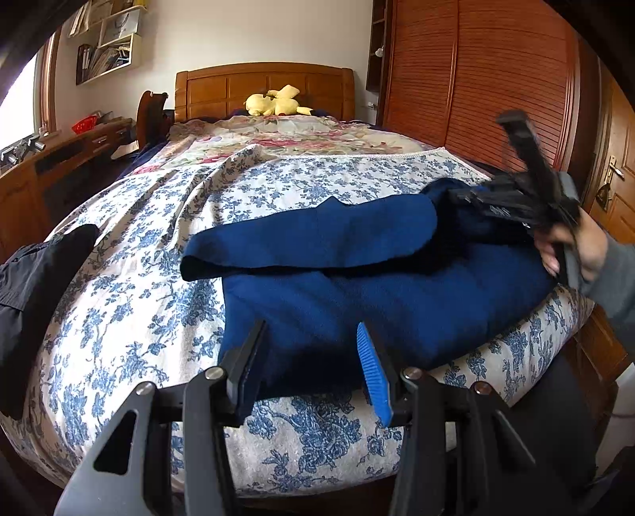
### Which of the two, the spot at pixel (x=249, y=205) or the spot at pixel (x=461, y=349), is further from the camera?
A: the spot at pixel (x=249, y=205) B: the spot at pixel (x=461, y=349)
A

### Depth difference? the spot at pixel (x=191, y=157) vs. the spot at pixel (x=480, y=385).
A: 27 inches B: 16 inches C: 45 inches D: 10 inches
A

### Figure out whether the spot at pixel (x=425, y=145) or the spot at pixel (x=107, y=286) is nearer the camera.
A: the spot at pixel (x=425, y=145) B: the spot at pixel (x=107, y=286)
B

